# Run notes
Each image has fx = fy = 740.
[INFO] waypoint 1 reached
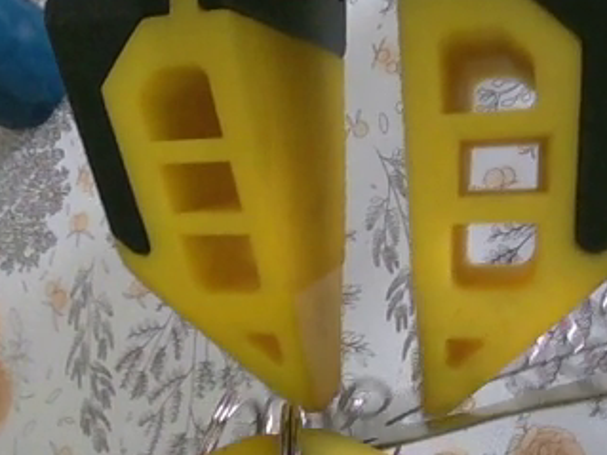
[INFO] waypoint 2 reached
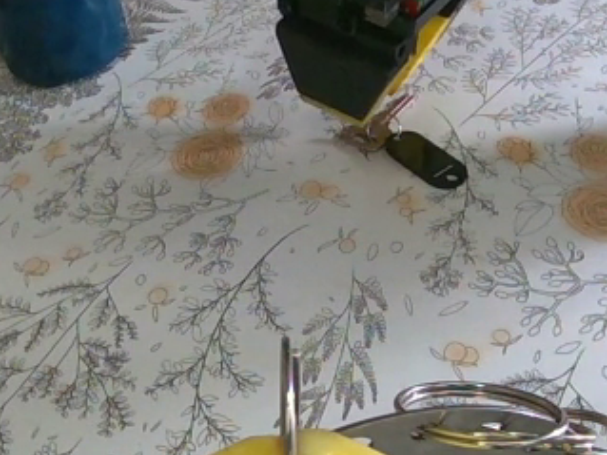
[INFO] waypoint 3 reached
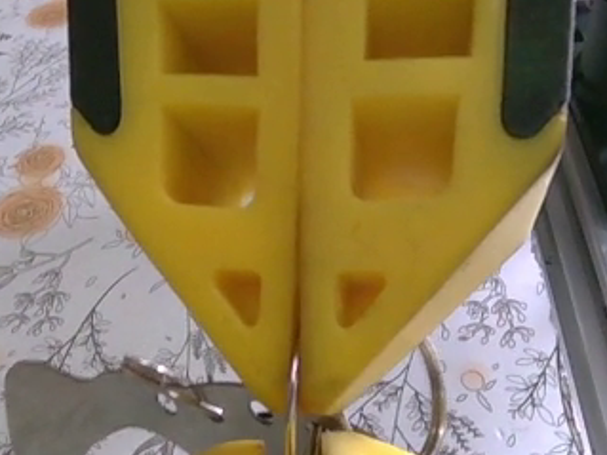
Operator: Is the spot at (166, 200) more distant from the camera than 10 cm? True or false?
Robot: false
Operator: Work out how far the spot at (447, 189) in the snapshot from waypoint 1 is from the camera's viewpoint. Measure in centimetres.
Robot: 9.0
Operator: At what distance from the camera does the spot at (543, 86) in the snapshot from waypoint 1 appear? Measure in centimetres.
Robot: 8.2
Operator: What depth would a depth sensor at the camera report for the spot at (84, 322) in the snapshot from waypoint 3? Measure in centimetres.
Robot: 32.6
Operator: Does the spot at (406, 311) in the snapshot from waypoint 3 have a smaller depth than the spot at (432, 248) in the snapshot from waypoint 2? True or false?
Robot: true
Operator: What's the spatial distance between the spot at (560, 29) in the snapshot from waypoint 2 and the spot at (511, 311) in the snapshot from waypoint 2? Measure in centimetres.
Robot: 22.1
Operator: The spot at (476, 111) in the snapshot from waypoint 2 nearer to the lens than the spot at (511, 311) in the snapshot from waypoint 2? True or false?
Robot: false
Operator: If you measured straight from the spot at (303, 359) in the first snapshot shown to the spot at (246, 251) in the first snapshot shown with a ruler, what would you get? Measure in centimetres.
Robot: 1.7
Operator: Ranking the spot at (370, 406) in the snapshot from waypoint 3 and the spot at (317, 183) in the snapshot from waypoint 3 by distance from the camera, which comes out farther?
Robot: spot at (370, 406) in the snapshot from waypoint 3
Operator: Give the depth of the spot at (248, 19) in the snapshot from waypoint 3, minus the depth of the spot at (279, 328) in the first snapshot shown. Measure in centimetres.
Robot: -3.0
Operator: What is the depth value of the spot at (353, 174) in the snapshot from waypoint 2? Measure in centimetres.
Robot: 38.1
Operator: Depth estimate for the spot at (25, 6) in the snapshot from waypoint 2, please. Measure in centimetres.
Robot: 41.5
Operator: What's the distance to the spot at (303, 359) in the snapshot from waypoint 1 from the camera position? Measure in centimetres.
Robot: 10.7
